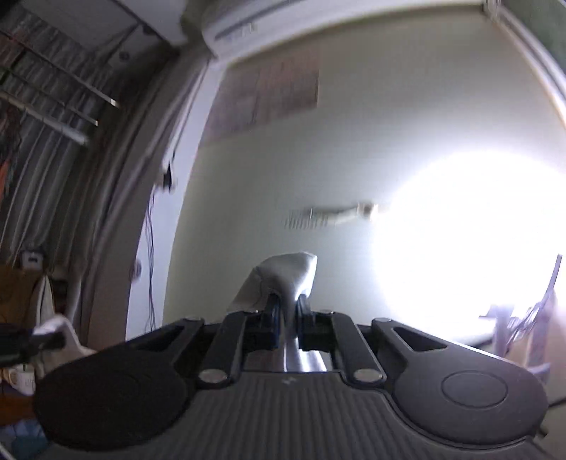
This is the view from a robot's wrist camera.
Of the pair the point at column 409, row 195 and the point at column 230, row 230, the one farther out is the point at column 230, row 230.
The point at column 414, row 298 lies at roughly 475 millimeters from the camera.
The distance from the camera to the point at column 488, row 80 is 431 millimeters.
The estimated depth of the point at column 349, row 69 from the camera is 685 millimeters.
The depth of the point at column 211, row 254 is 827 millimeters.
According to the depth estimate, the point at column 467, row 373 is 51 millimeters from the camera.
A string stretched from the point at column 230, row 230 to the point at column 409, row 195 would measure 523 millimeters.
